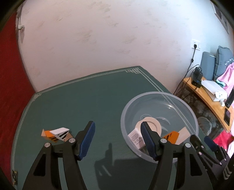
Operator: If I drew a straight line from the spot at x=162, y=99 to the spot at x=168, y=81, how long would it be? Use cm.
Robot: Roughly 49.5 cm in a straight line.
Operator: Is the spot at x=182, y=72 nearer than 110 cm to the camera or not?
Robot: Yes
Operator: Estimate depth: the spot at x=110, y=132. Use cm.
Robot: 23.2 cm or so.
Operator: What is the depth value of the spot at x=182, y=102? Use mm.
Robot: That's 241 mm.
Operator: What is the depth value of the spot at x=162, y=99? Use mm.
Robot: I'd estimate 283 mm.
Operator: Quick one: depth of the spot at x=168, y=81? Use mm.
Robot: Roughly 661 mm.
